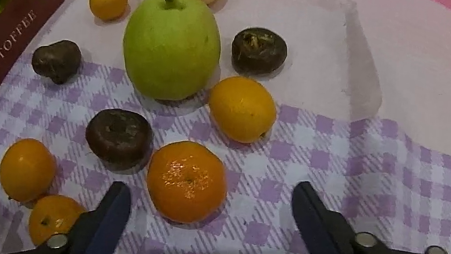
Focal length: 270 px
<question>Looking from the camera, on which side of the green pear would you fail to find the dark brown fruit near (258, 49), left or right?
A: left
B: right</question>
<answer>A</answer>
<question>To grab the dark brown fruit near (258, 49) from the side while staying clear of the little orange near (185, 174), approach from its right or left side, camera's view?
A: right
B: left</question>
<answer>A</answer>
